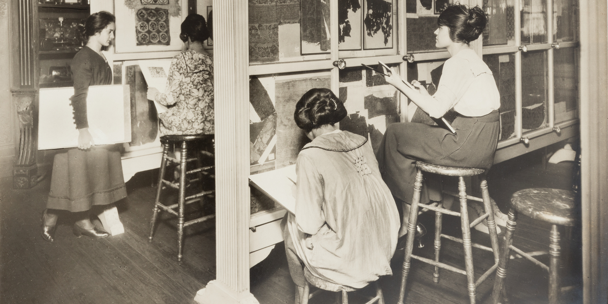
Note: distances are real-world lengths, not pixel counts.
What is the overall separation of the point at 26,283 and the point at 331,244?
1.77m

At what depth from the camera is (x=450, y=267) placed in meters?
2.16

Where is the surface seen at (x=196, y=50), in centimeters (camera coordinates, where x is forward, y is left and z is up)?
(343, 78, 74)

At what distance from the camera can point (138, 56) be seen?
4.25 m

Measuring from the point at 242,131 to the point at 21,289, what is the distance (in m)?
1.52

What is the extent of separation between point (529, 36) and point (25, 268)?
3010mm

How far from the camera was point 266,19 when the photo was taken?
222 centimetres

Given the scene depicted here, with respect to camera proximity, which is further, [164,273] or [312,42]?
[164,273]

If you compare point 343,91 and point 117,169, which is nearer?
point 343,91

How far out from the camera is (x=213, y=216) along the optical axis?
327 centimetres

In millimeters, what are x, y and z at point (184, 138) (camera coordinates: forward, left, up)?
(3328, 842, 96)

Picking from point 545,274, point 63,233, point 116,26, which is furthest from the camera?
point 116,26

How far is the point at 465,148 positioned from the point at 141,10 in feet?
10.8

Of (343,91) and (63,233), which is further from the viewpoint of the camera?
(63,233)

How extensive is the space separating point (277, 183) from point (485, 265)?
119cm

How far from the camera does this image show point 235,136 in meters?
2.19

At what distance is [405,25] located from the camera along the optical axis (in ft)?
8.59

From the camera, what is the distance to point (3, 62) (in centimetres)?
227

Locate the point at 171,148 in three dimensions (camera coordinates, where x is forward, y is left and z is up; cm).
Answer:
(491, 137, 4)

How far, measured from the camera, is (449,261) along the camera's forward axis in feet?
8.87

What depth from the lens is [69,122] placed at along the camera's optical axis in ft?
8.80

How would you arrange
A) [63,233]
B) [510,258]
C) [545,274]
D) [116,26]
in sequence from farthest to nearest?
1. [116,26]
2. [63,233]
3. [510,258]
4. [545,274]

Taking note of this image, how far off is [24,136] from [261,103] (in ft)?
4.56
